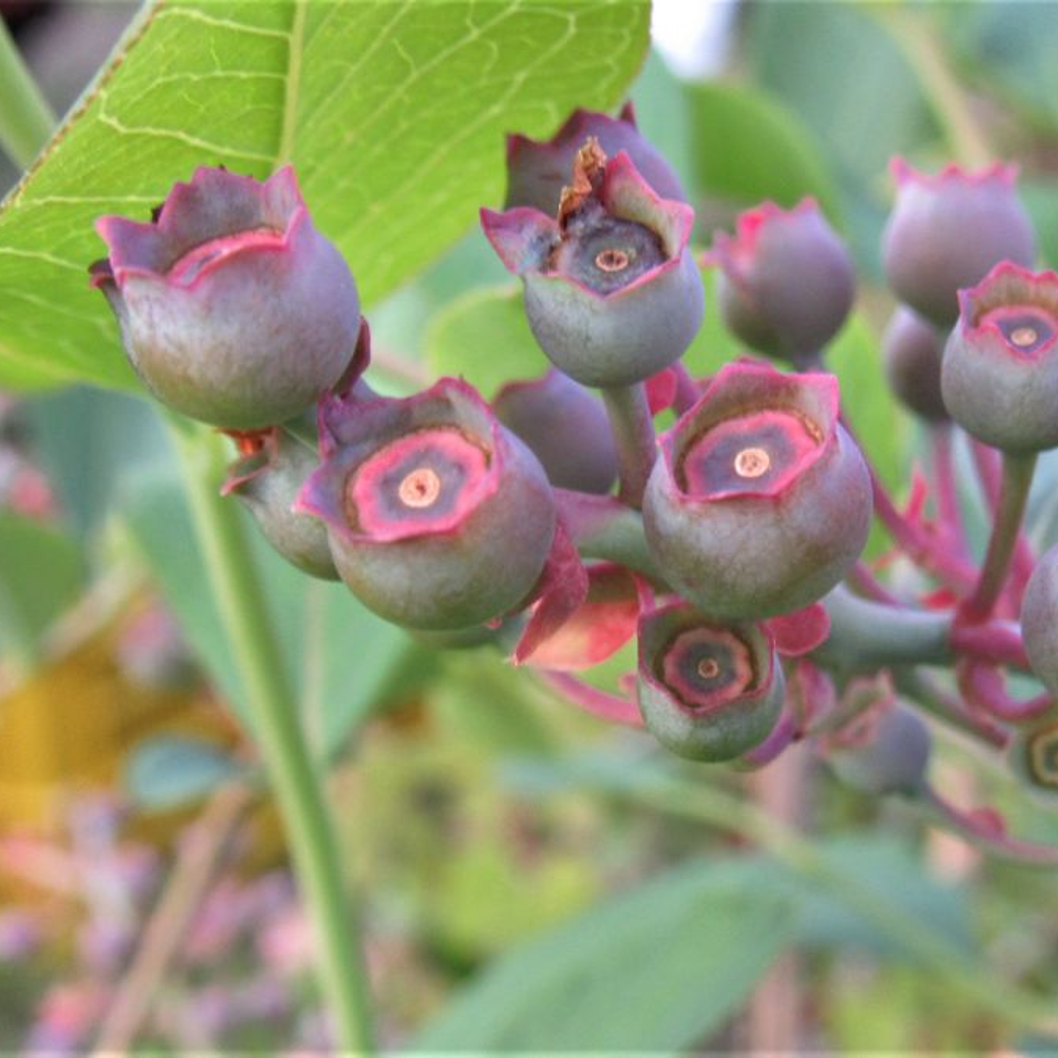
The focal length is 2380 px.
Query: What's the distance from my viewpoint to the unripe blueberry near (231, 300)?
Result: 0.095 m
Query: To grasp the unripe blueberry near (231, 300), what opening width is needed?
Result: 0.011 m
